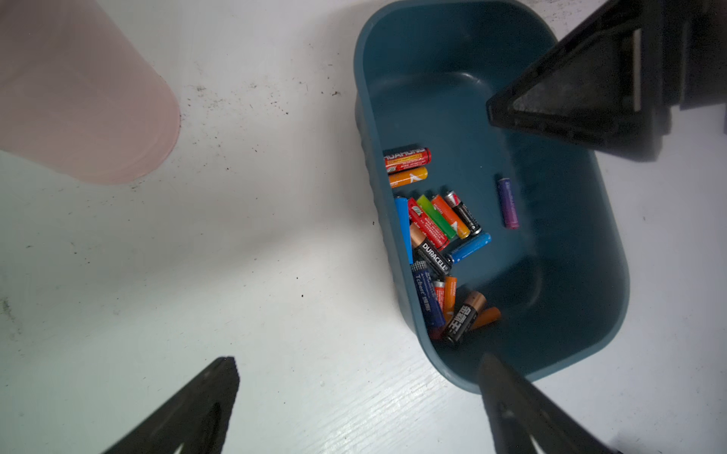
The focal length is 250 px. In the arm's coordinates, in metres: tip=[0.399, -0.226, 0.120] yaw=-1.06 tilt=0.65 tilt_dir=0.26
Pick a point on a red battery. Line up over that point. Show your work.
Red battery: at (417, 216)
Going straight down, the gripper lands at: (335, 315)
Offset right in the picture ≈ 0.065 m
Offset up in the picture ≈ 0.073 m
Picture right, in the arm's axes = (cos(yaw), sin(yaw)) = (cos(-1.06), sin(-1.06)) = (0.489, -0.872)
Picture up, in the arm's axes = (-sin(yaw), cos(yaw)) = (0.872, 0.489)
Move = offset right × picture right + offset up × picture up = 0.065 × (0.489, -0.872) + 0.073 × (0.872, 0.489) = (0.095, -0.021) m
Target = tip + move = (0.399, -0.226) + (0.095, -0.021) = (0.494, -0.247) m
Distance to move = √(0.095² + (-0.021)²) = 0.097 m
Lined up already (within 0.02 m)? 0.097 ≥ 0.02, so no
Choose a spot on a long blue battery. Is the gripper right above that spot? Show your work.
Long blue battery: at (432, 313)
Going straight down, the gripper lands at: (335, 315)
Offset right in the picture ≈ 0.078 m
Offset up in the picture ≈ 0.000 m
Picture right, in the arm's axes = (cos(yaw), sin(yaw)) = (cos(-1.06), sin(-1.06)) = (0.489, -0.872)
Picture up, in the arm's axes = (-sin(yaw), cos(yaw)) = (0.872, 0.489)
Move = offset right × picture right + offset up × picture up = 0.078 × (0.489, -0.872) + 0.000 × (0.872, 0.489) = (0.038, -0.068) m
Target = tip + move = (0.399, -0.226) + (0.038, -0.068) = (0.437, -0.294) m
Distance to move = √(0.038² + (-0.068)²) = 0.078 m
Lined up (within 0.02 m)? 0.078 ≥ 0.02, so no
